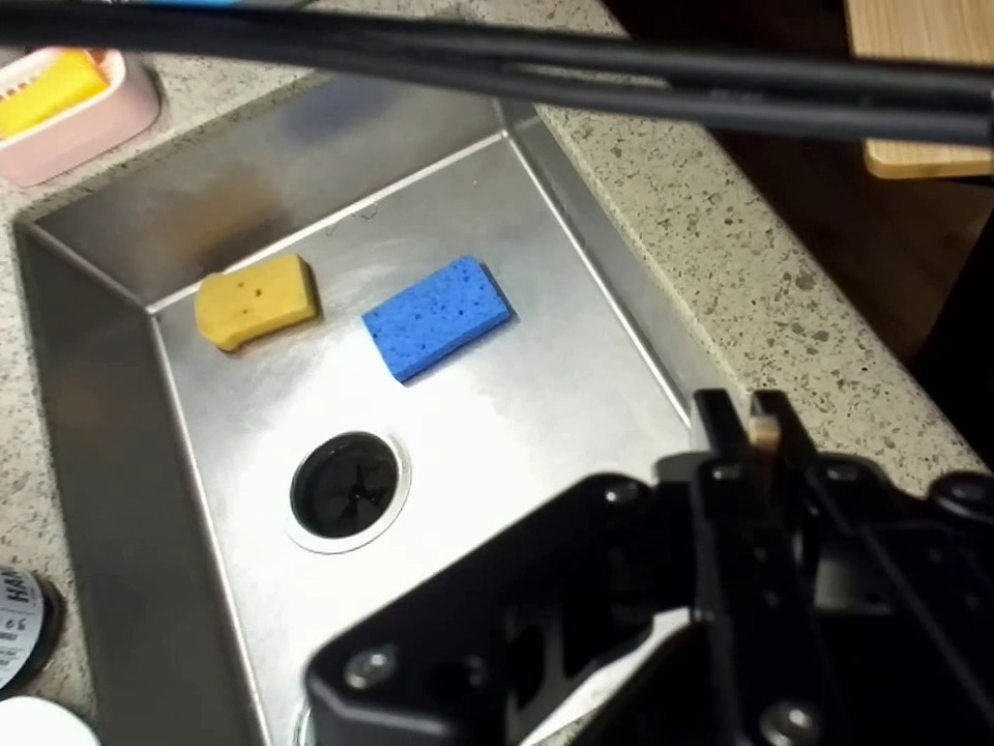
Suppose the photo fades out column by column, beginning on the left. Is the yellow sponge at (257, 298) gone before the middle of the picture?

yes

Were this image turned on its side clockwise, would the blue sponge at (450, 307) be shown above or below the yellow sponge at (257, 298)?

below

